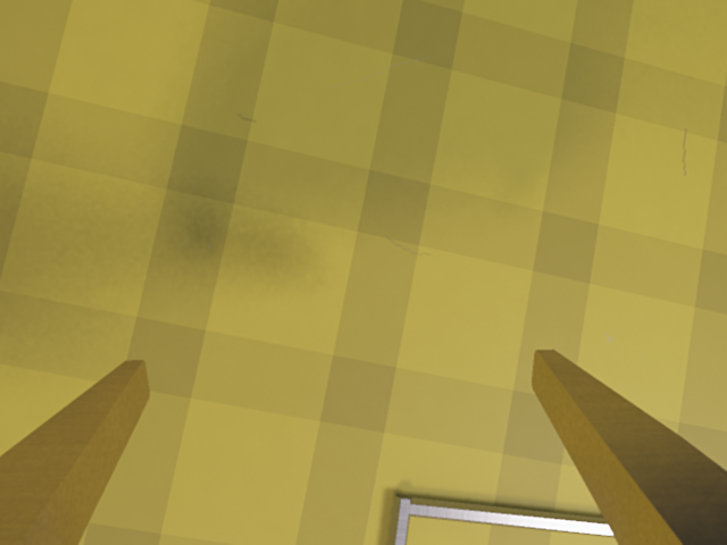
I'd like to know the vertical offset, gripper frame, from my fingers' line to the hex key at (487, 517). Answer in centimeters. Format: JSON Count up as positive. Answer: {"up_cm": -6.4}
How far is the hex key at (487, 517) laterally from where the fingertips are (centimeters)? Format: JSON Count right as positive. Answer: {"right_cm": 4.4}
Is the gripper currently to the right of pixel (641, 305), so that it must move left? Format: JSON Answer: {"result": false}
If the hand keeps moving straight where it points, how far until the fingertips are level with the hex key at (487, 517) (centimeters)? Format: JSON Answer: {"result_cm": 2.6}
